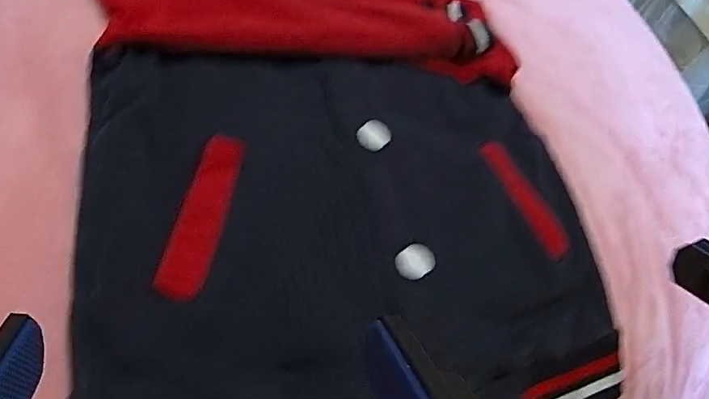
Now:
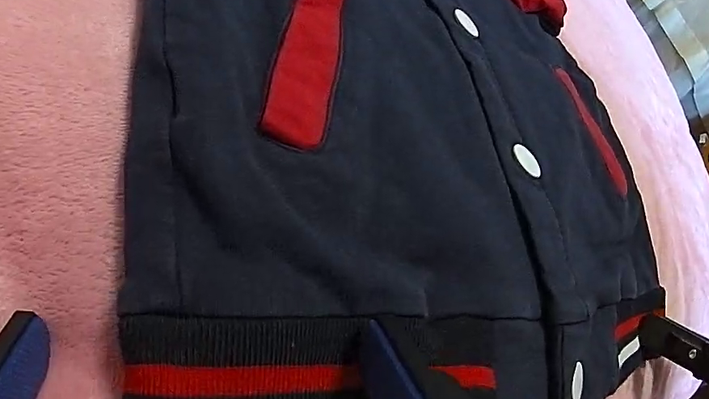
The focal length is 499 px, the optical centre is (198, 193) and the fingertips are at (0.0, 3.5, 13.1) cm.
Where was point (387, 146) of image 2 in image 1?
[266, 282]
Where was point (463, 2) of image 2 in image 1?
[381, 107]
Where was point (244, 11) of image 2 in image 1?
[151, 194]
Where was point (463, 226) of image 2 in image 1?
[327, 336]
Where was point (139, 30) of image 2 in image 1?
[77, 228]
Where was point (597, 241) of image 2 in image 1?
[513, 312]
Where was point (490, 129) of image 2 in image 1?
[375, 243]
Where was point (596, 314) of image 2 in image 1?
[488, 386]
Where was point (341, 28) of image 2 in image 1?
[236, 185]
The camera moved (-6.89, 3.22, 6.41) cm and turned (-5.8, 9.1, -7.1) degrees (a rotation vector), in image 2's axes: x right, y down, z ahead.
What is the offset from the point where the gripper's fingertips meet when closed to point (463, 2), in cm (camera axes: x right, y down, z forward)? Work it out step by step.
Match in image 1: (381, 107)
Lens distortion: too large to triangulate
Depth by eye ≈ 22.0 cm
Right of the camera ≈ 13.9 cm
Down from the camera ≈ -9.9 cm
From the fingertips = (right, down, depth) - fingertips = (13.9, -9.9, 22.0) - (0.0, 3.5, 13.1) = (13.9, -13.4, 8.9) cm
Is that point where the fingertips would close? no
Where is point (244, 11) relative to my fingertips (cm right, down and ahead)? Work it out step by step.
Match in image 1: (151, 194)
Lens distortion: small
With the camera's turn undone = (151, 194) rotated by (5.8, -9.1, 7.1) degrees = (72, 132)
Shift in x = 72 - 244 = -172 px
Pixels from centre = 72 - 198 = -126 px
Depth = (focal length * move right - pixels from centre * move ahead) / shift = (499 * (-6.89) - (-126) * 6.41) / (-172) = (-3438.11 - (-807.66)) / (-172) = -2630.45 / (-172) = 15.3 cm
Right of the camera ≈ 1.5 cm
Down from the camera ≈ -5.8 cm
From the fingertips = (right, down, depth) - fingertips = (1.5, -5.8, 15.3) - (0.0, 3.5, 13.1) = (1.5, -9.3, 2.2) cm
Is that point where the fingertips would close? no
